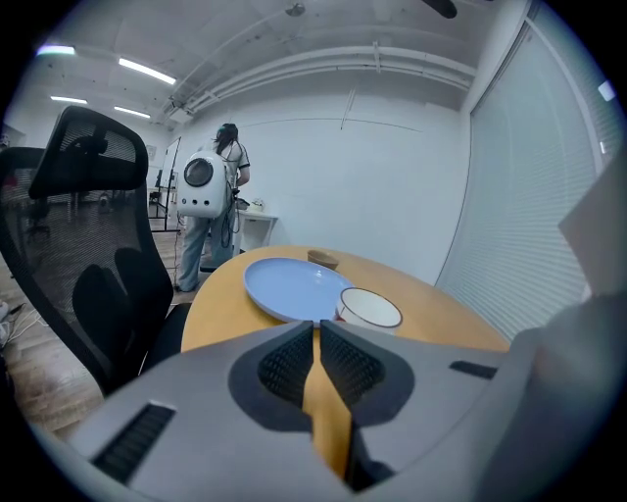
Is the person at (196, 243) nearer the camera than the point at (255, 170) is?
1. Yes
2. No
1. Yes
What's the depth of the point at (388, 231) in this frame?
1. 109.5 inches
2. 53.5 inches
2. 53.5 inches
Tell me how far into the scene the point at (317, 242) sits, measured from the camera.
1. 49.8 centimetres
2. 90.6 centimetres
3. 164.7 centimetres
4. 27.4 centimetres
3. 164.7 centimetres
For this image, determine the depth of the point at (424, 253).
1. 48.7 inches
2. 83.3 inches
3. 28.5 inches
1. 48.7 inches
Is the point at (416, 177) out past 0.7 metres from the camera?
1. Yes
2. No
1. Yes
